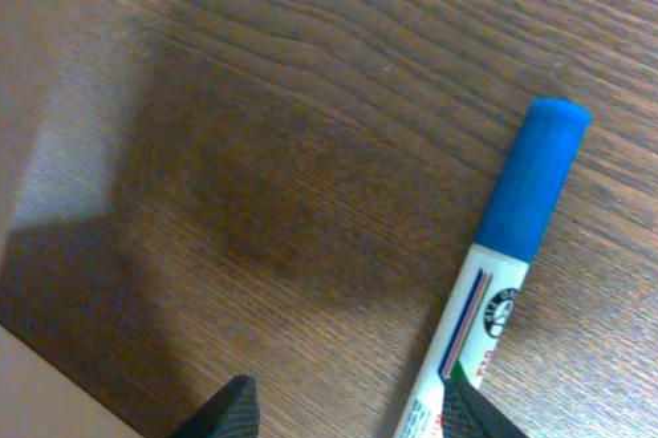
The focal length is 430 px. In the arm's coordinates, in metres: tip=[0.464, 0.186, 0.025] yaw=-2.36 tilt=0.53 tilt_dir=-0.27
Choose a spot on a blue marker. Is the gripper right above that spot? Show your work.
Blue marker: pixel (522, 205)
Going straight down, the gripper lands at: (383, 358)
Error right in the image ≈ 0.037 m
Error up in the image ≈ 0.043 m
Image right, in the arm's axes = (cos(yaw), sin(yaw)) = (cos(-2.36), sin(-2.36)) = (-0.710, -0.704)
Image up, in the arm's axes = (-sin(yaw), cos(yaw)) = (0.704, -0.710)
Move = error right × image right + error up × image up = 0.037 × (-0.710, -0.704) + 0.043 × (0.704, -0.710) = (0.004, -0.057) m
New position = tip + move = (0.464, 0.186) + (0.004, -0.057) = (0.468, 0.129) m
Distance to move = √(0.004² + (-0.057)²) = 0.057 m
Lined up (within 0.02 m)? 0.057 ≥ 0.02, so no
